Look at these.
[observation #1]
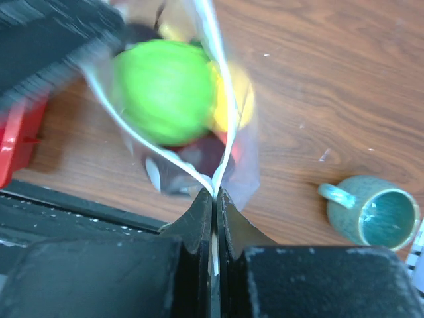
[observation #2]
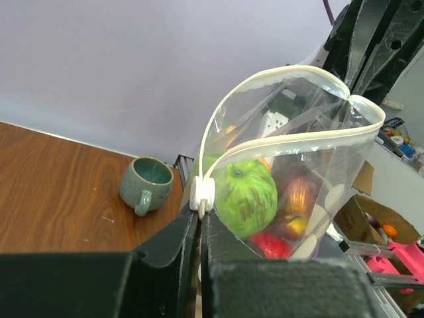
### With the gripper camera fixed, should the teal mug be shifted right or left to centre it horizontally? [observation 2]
right

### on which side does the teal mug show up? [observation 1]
right

